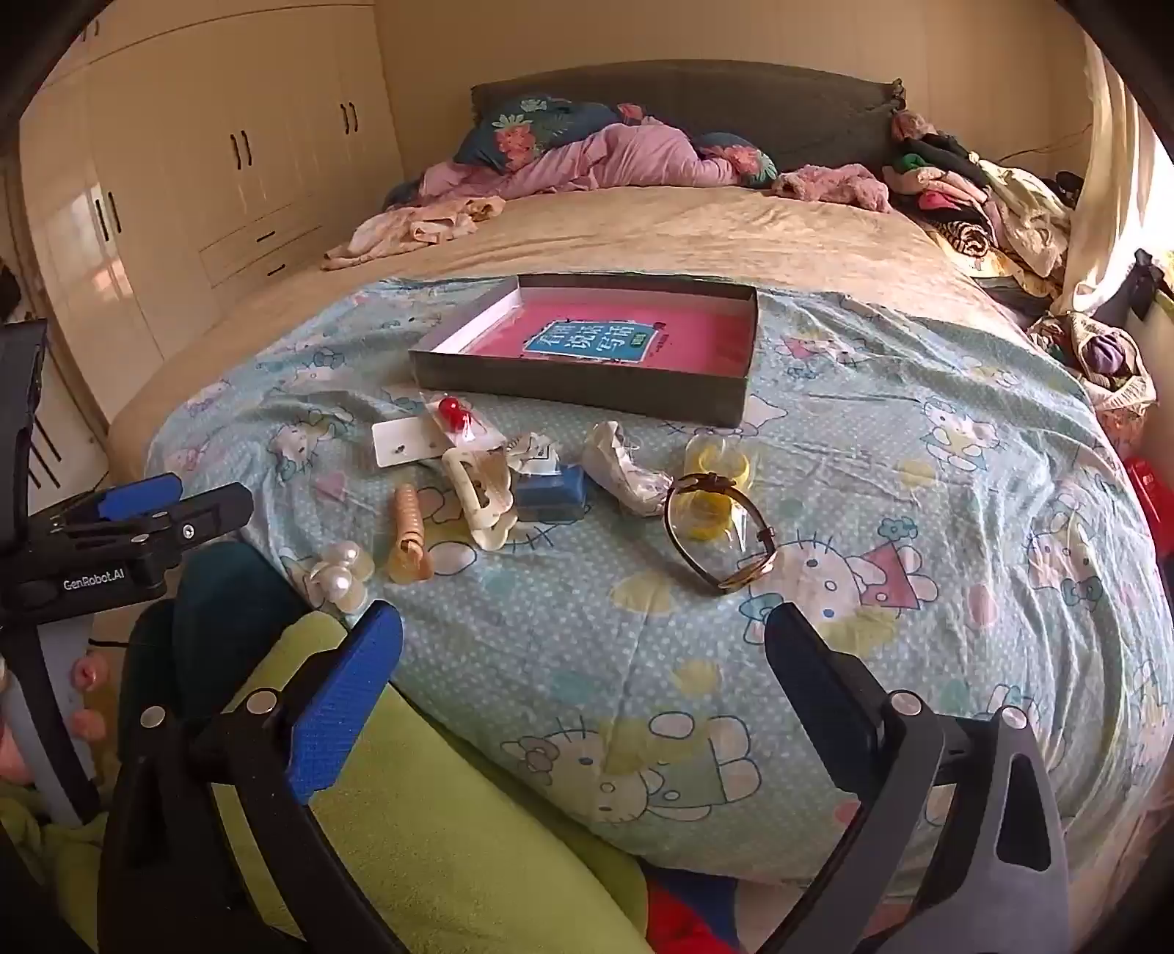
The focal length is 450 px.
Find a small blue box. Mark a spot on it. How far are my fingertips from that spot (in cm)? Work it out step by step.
Where the fingertips would meet: pixel (586, 606), depth ≈ 12.9 cm
Small blue box: pixel (544, 498), depth ≈ 27.6 cm
Ahead = object depth - fingertip depth = 27.6 - 12.9 = 14.7 cm
Right of the fingertips ≈ -2.5 cm
Down from the fingertips ≈ -2.6 cm
Total distance = √(ahead² + right² + down²) = √(14.7² + (-2.5)² + (-2.6)²) = 15.1 cm
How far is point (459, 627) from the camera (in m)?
0.241
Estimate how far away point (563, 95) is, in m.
1.605
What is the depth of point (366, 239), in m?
1.000
